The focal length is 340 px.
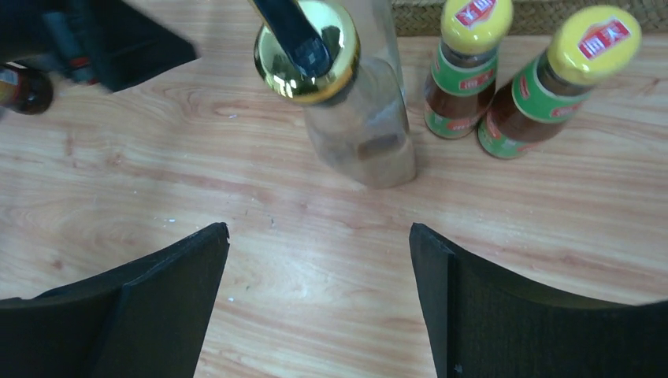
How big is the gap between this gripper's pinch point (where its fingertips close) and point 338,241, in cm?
22.1

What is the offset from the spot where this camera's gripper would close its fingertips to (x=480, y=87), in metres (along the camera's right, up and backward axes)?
(0.101, 0.083, -0.066)

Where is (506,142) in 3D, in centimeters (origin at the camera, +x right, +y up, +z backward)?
(13.9, 3.5, -26.7)

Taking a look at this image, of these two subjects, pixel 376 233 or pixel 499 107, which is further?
pixel 376 233

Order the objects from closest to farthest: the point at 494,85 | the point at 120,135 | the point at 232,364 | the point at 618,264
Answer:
the point at 494,85 < the point at 618,264 < the point at 232,364 < the point at 120,135

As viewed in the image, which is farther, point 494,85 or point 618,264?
point 618,264

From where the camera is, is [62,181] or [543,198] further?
[62,181]

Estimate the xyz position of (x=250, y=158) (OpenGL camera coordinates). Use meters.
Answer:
(-0.095, 0.034, -0.402)

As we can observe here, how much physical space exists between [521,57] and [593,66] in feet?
0.688

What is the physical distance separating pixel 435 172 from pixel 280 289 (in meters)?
0.211

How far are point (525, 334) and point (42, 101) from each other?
63.8 cm

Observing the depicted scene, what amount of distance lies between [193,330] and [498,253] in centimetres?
29.6

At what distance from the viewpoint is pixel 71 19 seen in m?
0.227

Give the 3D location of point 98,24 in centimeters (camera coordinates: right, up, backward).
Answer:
(-15.2, 10.6, -21.8)

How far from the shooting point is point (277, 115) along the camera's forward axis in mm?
397

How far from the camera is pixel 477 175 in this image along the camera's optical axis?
33.4 cm

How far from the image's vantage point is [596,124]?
31.1 centimetres

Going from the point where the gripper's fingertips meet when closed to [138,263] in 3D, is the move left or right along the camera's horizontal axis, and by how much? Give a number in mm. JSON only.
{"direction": "left", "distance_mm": 49}

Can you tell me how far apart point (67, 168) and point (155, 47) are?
13.23 inches

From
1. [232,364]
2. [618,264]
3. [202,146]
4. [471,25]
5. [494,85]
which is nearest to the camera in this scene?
[471,25]

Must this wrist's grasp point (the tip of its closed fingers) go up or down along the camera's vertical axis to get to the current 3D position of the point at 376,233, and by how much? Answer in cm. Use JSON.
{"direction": "down", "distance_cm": 2.9}

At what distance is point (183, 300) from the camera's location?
0.106 metres

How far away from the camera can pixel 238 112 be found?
1.350 feet

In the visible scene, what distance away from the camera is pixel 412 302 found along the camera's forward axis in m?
0.341

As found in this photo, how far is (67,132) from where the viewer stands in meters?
0.484

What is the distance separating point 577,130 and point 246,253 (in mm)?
363

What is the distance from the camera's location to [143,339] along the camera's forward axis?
0.084 meters
